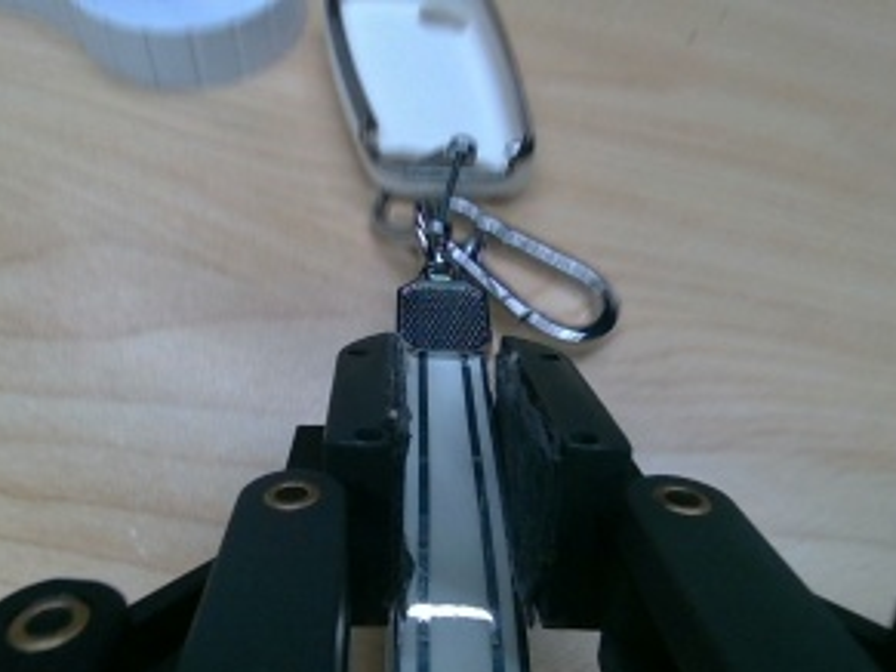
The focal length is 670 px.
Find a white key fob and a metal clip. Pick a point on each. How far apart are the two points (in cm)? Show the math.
White key fob: pixel (429, 84), depth ~ 15.2 cm
Metal clip: pixel (540, 285), depth ~ 14.0 cm
Offset across the image ~ 5.2 cm
Depth offset = 15.2 - 14.0 = 1.2 cm
Total distance = sqrt(offset across the image**2 + depth offset**2) = sqrt(5.2**2 + 1.2**2) = 5.3 cm
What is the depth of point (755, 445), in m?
0.125
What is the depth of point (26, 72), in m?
0.162
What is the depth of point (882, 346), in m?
0.138
